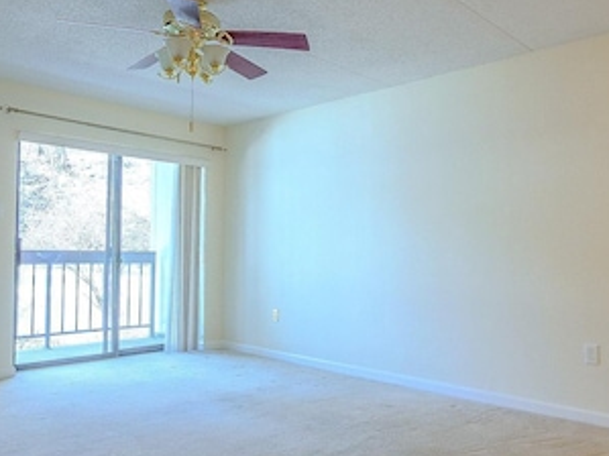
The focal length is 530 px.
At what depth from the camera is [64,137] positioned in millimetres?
5007

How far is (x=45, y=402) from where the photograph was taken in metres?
3.88

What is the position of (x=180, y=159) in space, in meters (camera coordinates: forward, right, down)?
(5.81, -1.27, -0.70)

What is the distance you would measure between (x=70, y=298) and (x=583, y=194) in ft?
17.5

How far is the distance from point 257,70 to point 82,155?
11.1 feet

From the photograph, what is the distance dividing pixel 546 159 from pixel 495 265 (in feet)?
2.66

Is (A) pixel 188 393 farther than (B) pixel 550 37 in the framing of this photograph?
Yes

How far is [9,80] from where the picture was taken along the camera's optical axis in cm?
470

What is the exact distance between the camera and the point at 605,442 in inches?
111

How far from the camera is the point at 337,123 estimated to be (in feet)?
16.2

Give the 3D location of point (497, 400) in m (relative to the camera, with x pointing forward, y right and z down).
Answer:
(3.60, 1.39, 1.23)

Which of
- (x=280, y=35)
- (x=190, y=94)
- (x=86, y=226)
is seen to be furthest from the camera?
(x=86, y=226)

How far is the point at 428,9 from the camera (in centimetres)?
306

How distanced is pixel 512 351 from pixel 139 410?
8.53 feet

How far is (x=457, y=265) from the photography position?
12.9ft

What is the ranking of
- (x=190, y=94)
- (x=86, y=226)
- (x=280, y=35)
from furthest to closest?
(x=86, y=226), (x=190, y=94), (x=280, y=35)

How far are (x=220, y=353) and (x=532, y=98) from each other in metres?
3.94

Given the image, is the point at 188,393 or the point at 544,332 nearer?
the point at 544,332

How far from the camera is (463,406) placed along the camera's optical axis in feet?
11.8

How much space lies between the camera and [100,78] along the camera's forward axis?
178 inches

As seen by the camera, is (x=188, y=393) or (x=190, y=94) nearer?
(x=188, y=393)

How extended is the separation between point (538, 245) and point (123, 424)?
9.63 feet

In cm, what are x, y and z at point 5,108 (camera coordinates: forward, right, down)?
(470, -244, -97)
